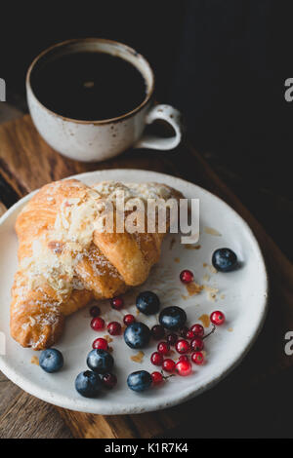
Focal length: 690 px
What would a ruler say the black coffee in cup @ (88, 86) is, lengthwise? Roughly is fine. ~3 inches.
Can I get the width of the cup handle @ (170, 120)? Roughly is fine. ~1 inch.
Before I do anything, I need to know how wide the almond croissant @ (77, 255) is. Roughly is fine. ~3 inches.
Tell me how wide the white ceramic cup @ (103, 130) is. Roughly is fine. ~3 inches.
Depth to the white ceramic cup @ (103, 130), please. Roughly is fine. ~19 inches.
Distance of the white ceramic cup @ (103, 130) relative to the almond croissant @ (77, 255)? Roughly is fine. ~4 inches.
